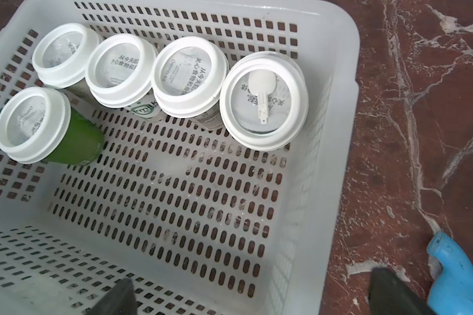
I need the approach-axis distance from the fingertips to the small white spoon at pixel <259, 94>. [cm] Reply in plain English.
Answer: Projected onto the approach axis, the distance from the fingertips to the small white spoon at pixel <259, 94> comes to 15.3 cm.
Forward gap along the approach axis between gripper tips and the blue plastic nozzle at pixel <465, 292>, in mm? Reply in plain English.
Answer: Counting only the direction the gripper points, the blue plastic nozzle at pixel <465, 292> is ahead of the jaw tips by 67 mm.
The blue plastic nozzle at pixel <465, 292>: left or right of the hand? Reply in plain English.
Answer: The blue plastic nozzle at pixel <465, 292> is positioned to the gripper's right.
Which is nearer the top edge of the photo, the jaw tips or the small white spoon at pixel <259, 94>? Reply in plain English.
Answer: The small white spoon at pixel <259, 94> is closer to the top edge than the jaw tips.
